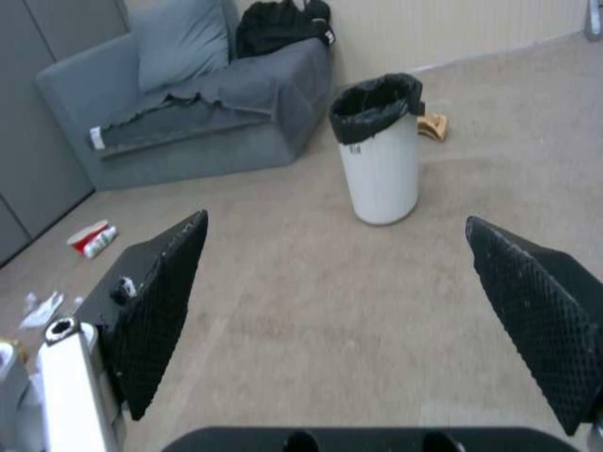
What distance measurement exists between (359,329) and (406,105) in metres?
0.40

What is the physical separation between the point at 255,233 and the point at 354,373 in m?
0.55

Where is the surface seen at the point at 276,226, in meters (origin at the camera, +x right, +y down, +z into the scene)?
(-0.089, -0.006, 1.035)

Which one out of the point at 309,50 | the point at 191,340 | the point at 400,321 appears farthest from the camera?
the point at 309,50

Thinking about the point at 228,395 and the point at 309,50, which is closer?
the point at 228,395

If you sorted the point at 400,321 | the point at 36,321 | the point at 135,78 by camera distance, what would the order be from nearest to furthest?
the point at 400,321 → the point at 36,321 → the point at 135,78

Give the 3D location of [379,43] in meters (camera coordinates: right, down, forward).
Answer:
(0.422, -0.773, 1.695)

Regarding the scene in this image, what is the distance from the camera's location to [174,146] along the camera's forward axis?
5.002 ft

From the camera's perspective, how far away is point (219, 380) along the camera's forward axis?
0.68 meters

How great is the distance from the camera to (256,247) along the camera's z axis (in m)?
0.99

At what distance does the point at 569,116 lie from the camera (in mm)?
961

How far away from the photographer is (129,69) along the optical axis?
6.345ft

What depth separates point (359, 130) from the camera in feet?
2.48

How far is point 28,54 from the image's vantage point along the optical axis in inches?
65.79

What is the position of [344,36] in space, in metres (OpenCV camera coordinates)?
(0.238, -0.823, 1.741)

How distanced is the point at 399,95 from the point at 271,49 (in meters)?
0.96

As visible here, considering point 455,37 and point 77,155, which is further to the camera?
point 77,155

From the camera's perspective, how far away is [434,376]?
1.800 ft

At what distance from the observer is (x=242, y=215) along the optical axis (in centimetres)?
115.7

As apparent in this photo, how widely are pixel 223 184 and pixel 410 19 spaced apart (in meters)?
1.15

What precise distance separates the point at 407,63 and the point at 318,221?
1104mm

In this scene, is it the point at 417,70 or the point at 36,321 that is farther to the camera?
the point at 417,70

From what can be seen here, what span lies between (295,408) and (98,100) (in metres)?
1.88
